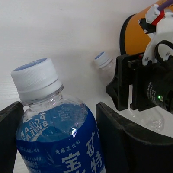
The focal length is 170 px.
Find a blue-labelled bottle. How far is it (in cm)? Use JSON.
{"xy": [61, 154], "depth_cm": 9.7}
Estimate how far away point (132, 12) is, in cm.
46.8
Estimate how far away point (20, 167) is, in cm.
26.7
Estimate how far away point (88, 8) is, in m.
0.388
